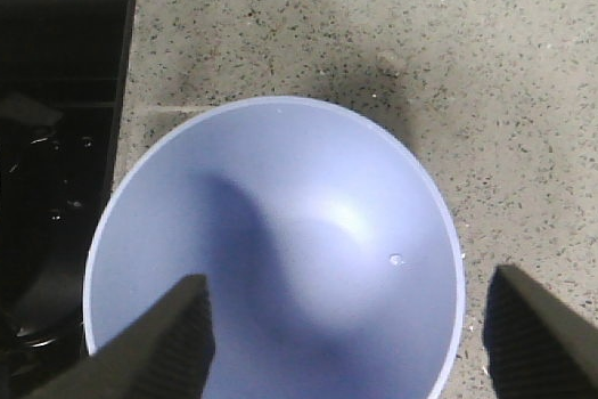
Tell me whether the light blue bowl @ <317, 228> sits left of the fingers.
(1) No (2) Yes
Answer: (2)
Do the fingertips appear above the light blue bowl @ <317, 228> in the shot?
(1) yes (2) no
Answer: (2)
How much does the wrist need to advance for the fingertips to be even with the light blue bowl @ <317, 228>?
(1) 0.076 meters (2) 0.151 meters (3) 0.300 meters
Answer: (2)
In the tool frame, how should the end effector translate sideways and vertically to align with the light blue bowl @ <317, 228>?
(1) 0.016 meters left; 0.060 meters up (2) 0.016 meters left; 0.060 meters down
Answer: (2)
